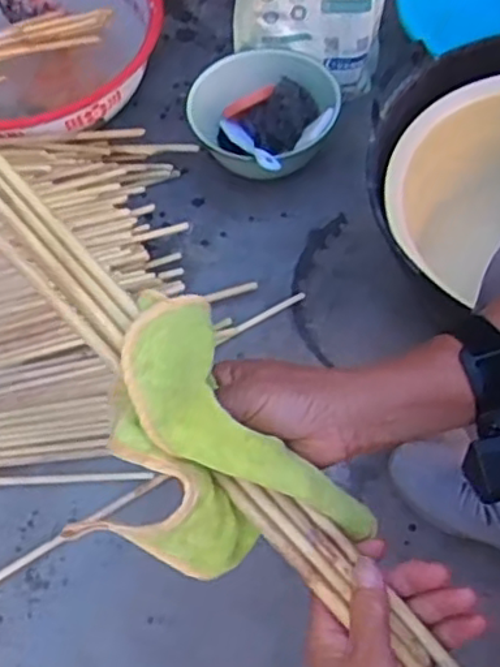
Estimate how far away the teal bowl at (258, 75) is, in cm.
103.6
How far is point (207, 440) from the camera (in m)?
0.399
